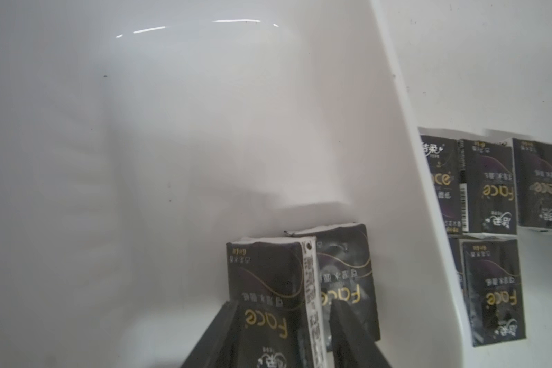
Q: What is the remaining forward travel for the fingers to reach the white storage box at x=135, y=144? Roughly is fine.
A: 7 cm.
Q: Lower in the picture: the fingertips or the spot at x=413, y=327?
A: The spot at x=413, y=327.
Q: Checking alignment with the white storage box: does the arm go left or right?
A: Left.
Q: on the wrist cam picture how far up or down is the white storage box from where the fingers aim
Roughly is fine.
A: Up 4 cm.
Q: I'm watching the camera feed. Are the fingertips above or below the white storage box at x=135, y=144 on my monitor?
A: Below.
